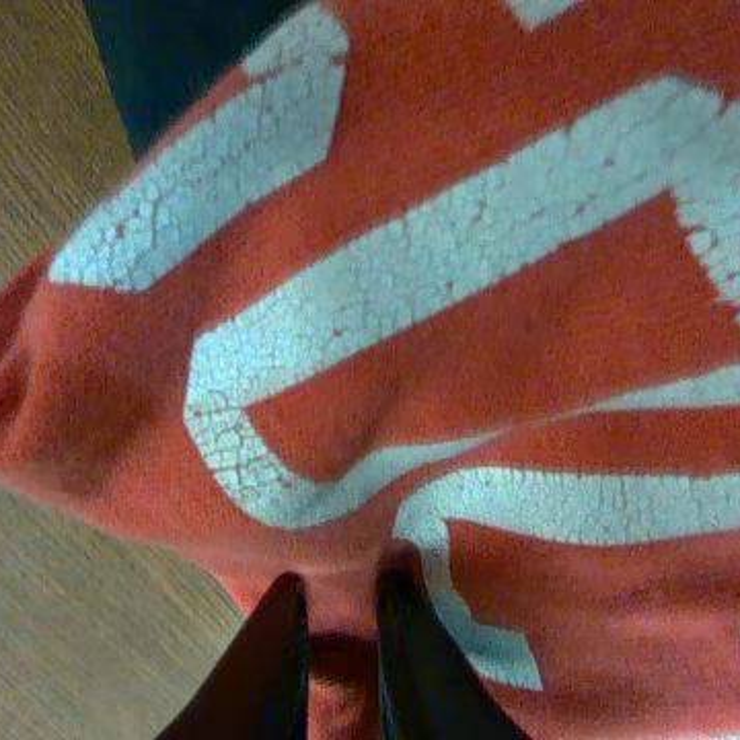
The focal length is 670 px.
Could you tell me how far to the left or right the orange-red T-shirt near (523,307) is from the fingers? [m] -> 0.017 m right
